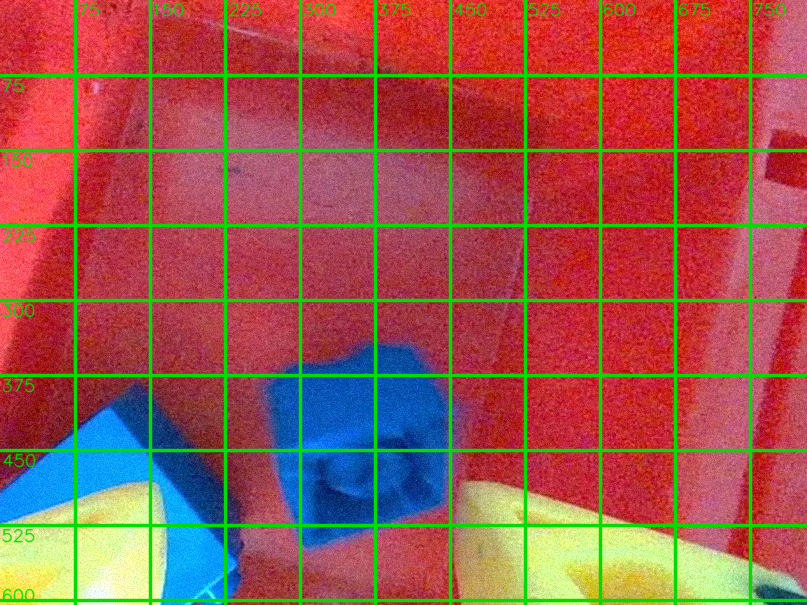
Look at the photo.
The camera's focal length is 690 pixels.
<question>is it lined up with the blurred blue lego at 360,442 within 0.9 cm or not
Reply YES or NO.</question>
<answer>NO</answer>
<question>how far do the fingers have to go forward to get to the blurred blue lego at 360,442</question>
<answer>Around 3.6 cm</answer>
